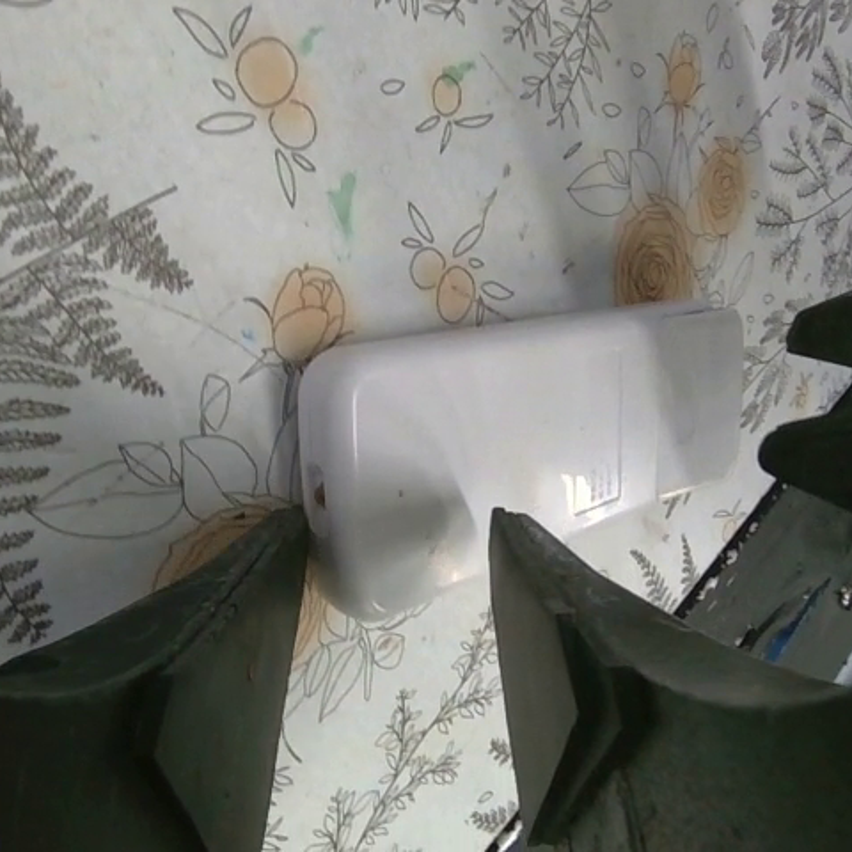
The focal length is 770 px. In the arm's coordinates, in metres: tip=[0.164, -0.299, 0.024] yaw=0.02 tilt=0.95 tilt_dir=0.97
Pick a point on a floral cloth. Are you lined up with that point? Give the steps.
Floral cloth: at (31, 217)
Where the gripper would land if it went straight down: (391, 530)
Offset right in the picture ≈ -0.059 m
Offset up in the picture ≈ 0.056 m
Picture right, in the arm's axes = (cos(yaw), sin(yaw)) = (cos(0.02), sin(0.02)) = (1.000, 0.020)
Picture up, in the arm's axes = (-sin(yaw), cos(yaw)) = (-0.020, 1.000)
Move = offset right × picture right + offset up × picture up = -0.059 × (1.000, 0.020) + 0.056 × (-0.020, 1.000) = (-0.060, 0.055) m
Target = tip + move = (0.164, -0.299) + (-0.060, 0.055) = (0.104, -0.244) m
Distance to move = √((-0.060)² + 0.055²) = 0.081 m
Lined up (within 0.02 m)? 0.081 ≥ 0.02, so no
